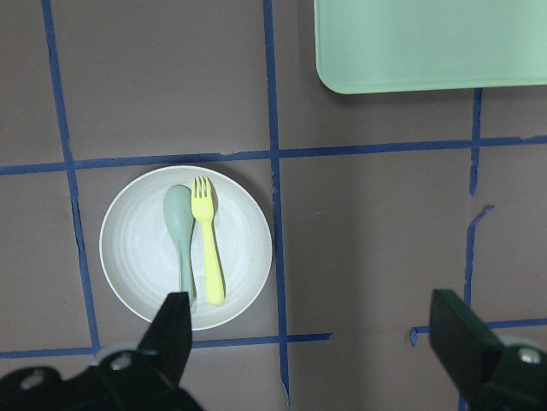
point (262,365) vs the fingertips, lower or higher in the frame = Lower.
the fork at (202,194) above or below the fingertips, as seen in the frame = Above.
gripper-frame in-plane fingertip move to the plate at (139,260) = 18.8 cm to the left / 9.5 cm down.
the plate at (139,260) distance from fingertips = 37.2 cm.
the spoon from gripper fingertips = 33.1 cm.
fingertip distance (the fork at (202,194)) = 31.6 cm.
